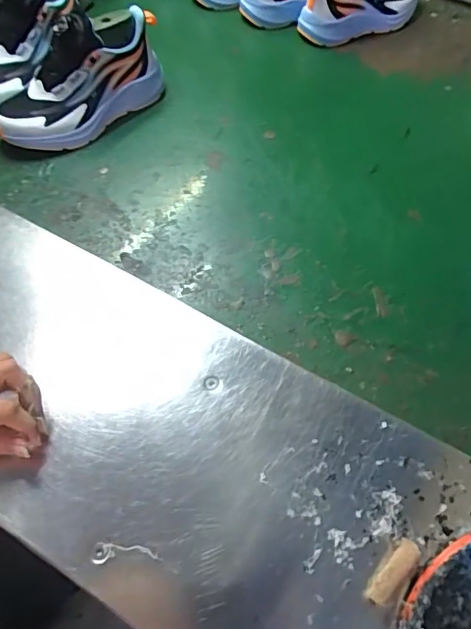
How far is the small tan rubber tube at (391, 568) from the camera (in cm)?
35.2
